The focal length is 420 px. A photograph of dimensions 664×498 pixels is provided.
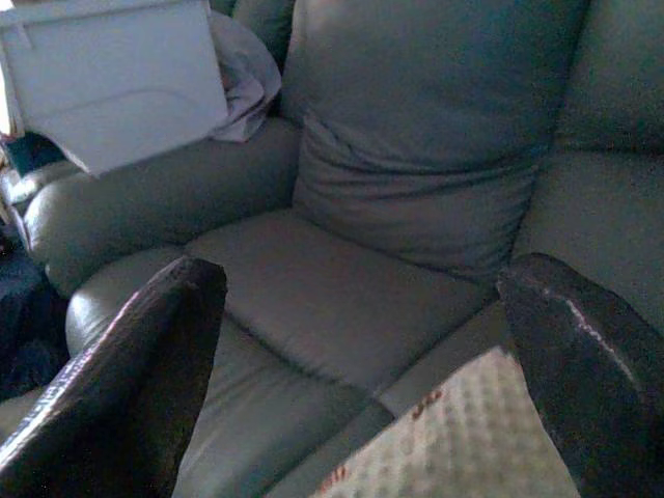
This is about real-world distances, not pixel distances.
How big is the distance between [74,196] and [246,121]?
0.395 m

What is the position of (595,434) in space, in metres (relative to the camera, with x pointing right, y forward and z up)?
(0.042, 0.067, -0.031)

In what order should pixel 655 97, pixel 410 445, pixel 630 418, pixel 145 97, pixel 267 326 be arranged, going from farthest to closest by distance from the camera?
pixel 145 97
pixel 267 326
pixel 655 97
pixel 410 445
pixel 630 418

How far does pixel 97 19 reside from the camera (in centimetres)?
76.1

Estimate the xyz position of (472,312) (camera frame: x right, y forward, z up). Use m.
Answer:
(0.212, 0.631, -0.102)

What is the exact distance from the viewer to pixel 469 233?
26.60 inches

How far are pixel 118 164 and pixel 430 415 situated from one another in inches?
30.35

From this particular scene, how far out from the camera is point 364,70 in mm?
725

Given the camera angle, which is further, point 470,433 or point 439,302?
point 439,302

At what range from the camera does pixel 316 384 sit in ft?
1.752

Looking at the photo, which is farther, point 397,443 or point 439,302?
point 439,302

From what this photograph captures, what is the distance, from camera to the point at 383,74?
0.699 meters

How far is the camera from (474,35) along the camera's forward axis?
1.950ft

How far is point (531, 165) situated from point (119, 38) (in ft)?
2.550

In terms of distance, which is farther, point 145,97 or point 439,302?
point 145,97

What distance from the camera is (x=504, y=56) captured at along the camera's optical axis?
0.590 meters

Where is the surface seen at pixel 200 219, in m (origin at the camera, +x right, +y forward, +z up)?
(-0.276, 0.875, 0.053)

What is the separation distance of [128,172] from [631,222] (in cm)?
86.5

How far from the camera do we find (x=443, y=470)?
34.1 cm

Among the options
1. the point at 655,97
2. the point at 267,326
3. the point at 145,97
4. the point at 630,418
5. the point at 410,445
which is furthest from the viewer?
the point at 145,97

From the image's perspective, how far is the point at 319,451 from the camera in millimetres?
445

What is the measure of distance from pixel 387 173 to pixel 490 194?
0.591 feet

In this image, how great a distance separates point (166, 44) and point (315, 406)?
2.513 ft
